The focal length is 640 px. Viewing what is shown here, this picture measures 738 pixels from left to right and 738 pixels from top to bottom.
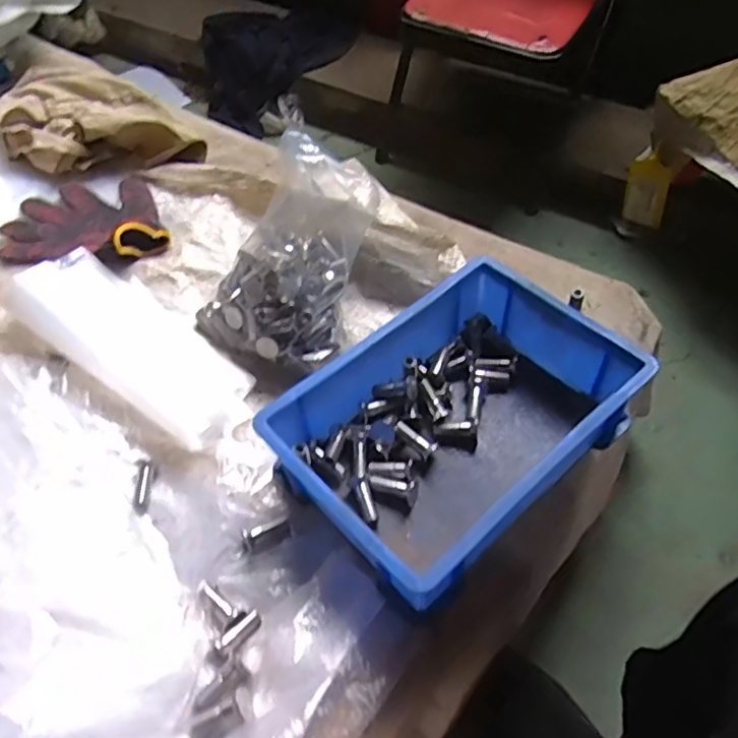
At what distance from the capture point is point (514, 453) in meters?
0.493

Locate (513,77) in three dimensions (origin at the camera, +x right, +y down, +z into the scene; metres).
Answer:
(0.232, -0.467, 1.026)

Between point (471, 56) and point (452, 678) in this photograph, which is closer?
point (452, 678)

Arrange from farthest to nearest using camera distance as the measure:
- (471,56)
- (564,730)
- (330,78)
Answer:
(330,78) > (471,56) > (564,730)

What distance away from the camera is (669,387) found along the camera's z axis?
878mm

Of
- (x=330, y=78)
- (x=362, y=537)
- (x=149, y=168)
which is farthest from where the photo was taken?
(x=330, y=78)

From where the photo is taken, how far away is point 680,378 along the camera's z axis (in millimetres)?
887

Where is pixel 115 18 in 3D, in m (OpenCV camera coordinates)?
(-0.556, -0.768, 1.404)

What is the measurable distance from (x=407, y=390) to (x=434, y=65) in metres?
0.785

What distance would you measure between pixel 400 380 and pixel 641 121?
0.784 meters

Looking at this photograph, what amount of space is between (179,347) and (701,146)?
73.7 centimetres

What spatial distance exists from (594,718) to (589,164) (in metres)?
0.792

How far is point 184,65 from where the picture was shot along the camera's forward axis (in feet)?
4.416

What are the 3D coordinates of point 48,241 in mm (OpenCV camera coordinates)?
(-325, -129, 649)

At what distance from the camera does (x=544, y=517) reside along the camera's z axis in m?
0.488

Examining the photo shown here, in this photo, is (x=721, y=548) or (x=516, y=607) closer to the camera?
(x=516, y=607)

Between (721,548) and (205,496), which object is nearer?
(205,496)

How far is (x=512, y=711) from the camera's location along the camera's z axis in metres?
0.616

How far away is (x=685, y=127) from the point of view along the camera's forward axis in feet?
2.929

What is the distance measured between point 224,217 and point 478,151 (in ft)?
1.990

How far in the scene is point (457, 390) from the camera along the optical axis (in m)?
0.536

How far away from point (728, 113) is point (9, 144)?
2.898 feet

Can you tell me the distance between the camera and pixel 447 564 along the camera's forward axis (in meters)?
0.376
